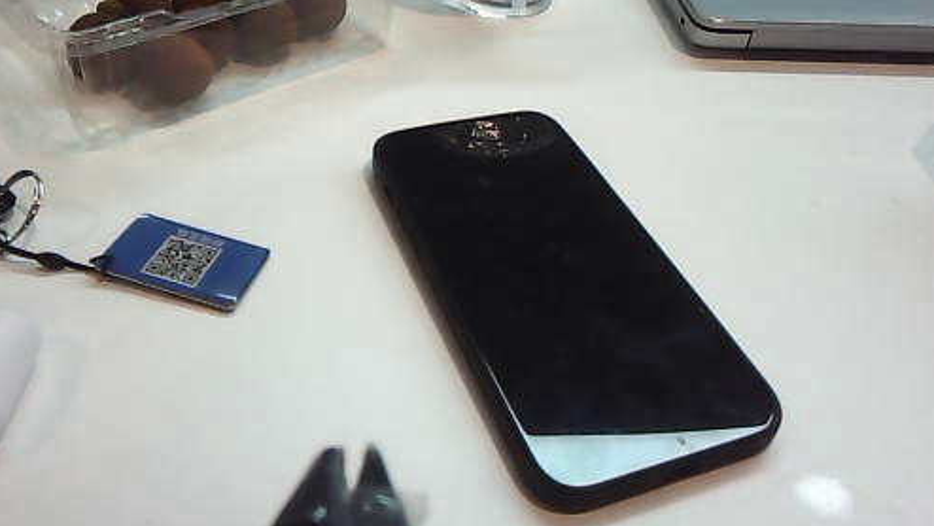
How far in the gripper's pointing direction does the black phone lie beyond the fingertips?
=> 0.155 metres
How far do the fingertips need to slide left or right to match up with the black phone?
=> right 0.052 metres
